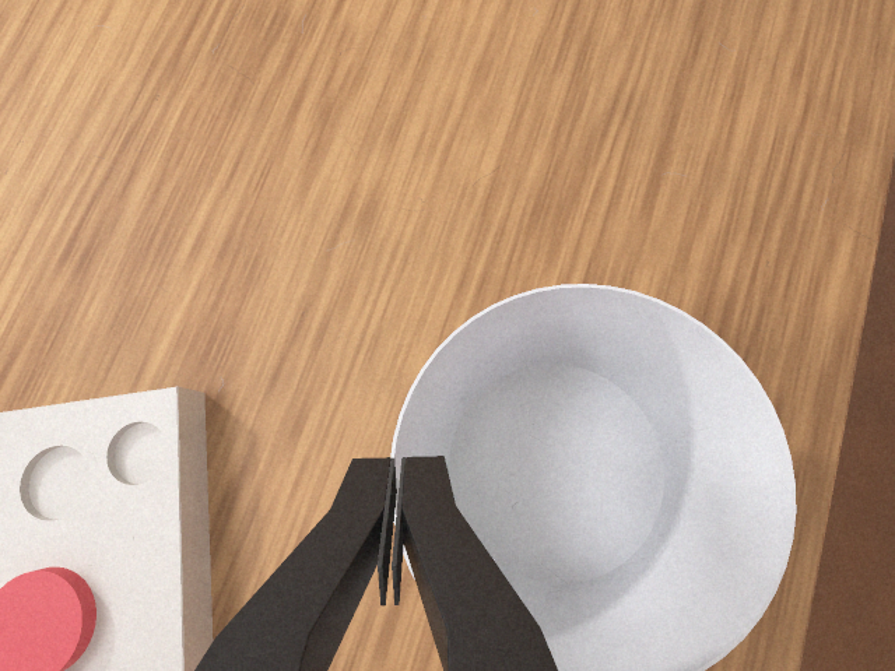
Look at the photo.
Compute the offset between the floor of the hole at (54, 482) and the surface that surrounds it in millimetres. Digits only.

5

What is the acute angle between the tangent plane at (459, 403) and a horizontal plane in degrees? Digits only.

80

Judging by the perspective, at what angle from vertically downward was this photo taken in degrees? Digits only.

13

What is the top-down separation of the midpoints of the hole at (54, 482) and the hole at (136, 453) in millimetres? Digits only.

37

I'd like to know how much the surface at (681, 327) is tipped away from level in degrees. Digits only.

81

